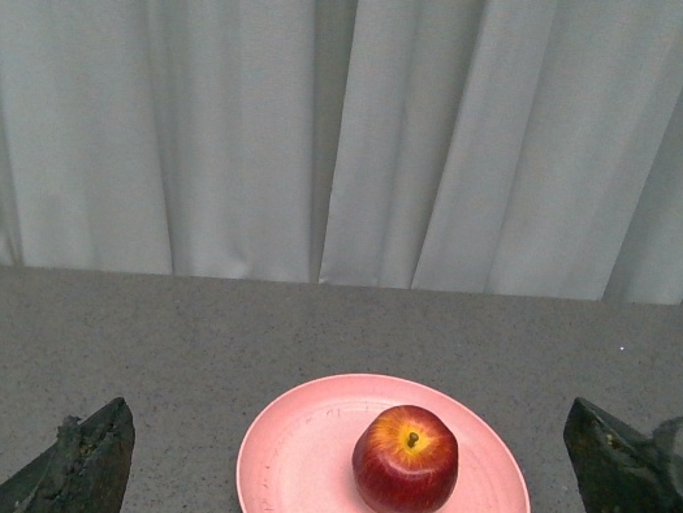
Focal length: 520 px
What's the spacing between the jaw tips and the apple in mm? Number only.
283
